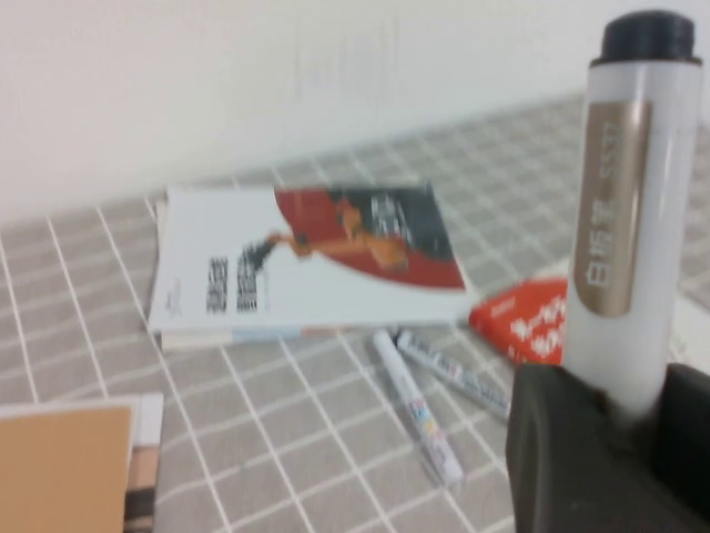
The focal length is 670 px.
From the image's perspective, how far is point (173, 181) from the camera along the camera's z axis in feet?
2.36

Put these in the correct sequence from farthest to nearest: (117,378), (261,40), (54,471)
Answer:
(261,40) > (117,378) > (54,471)

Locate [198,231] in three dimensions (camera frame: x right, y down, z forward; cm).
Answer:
(-14.8, -4.4, 66.7)

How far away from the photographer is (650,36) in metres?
0.09

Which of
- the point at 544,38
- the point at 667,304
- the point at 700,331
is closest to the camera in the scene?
the point at 667,304

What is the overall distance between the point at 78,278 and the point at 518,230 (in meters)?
0.43

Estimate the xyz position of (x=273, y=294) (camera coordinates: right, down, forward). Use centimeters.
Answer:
(-6.7, 1.7, 60.5)

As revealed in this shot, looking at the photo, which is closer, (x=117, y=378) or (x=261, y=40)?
(x=117, y=378)

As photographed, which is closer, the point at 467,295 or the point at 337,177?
the point at 467,295

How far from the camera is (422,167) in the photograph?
30.45 inches

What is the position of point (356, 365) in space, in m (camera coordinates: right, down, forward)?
(0.008, 0.074, 0.552)

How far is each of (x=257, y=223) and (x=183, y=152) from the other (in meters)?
0.11

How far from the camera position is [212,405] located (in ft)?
1.69

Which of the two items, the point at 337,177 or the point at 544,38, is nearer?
the point at 337,177

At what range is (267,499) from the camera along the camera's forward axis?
0.46m

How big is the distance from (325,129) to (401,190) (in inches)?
4.53

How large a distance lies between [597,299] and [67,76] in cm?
60.1

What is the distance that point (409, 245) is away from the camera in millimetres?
668

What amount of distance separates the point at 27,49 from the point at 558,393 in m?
0.60

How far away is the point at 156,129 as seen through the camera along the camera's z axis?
0.67 metres

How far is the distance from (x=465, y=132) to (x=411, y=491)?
500 millimetres

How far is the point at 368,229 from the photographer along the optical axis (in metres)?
0.68

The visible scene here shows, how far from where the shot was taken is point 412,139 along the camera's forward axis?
81.8 cm
